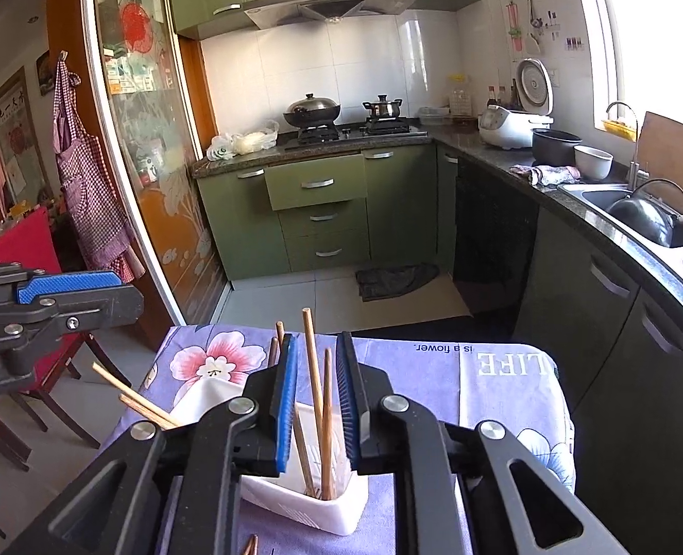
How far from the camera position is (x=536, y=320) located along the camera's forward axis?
821mm

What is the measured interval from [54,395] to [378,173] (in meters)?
2.23

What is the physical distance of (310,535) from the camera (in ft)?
0.78

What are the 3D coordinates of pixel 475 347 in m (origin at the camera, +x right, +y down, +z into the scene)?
(0.195, 0.101, 0.426)

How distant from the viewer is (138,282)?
3.869 feet

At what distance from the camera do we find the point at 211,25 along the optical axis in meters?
1.25

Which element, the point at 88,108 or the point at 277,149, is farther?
the point at 277,149

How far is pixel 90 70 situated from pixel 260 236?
122.8 cm

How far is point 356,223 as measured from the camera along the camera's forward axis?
168.7 centimetres

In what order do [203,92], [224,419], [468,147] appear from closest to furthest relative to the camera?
[224,419], [468,147], [203,92]

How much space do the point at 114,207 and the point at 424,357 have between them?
1164 mm

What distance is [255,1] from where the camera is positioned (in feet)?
3.52

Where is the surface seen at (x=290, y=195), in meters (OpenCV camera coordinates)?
(-0.240, -0.395, 1.473)

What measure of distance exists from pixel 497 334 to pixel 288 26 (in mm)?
2053

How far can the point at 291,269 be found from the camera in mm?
1848

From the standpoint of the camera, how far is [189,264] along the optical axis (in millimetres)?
1427

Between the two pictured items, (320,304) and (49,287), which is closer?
(49,287)

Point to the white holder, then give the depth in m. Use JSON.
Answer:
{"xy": [309, 500], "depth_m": 0.146}
